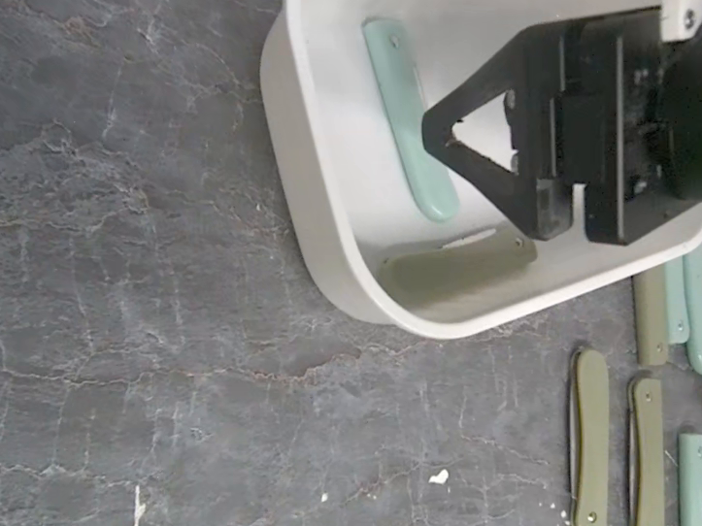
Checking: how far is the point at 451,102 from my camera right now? It's about 268 millimeters away.
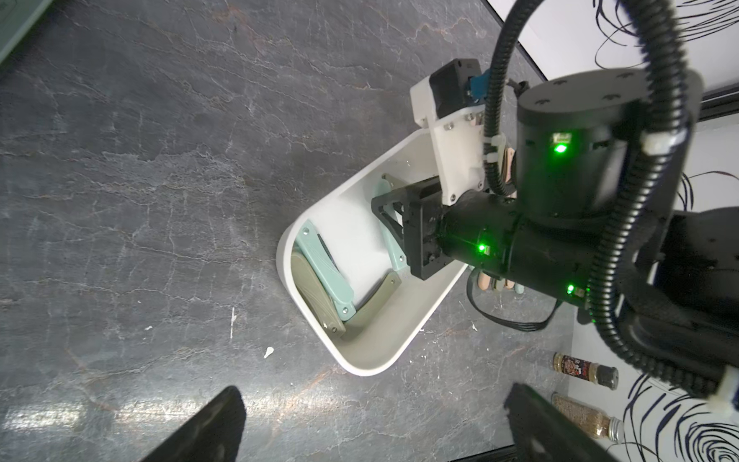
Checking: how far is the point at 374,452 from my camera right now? It's about 333 millimeters away.
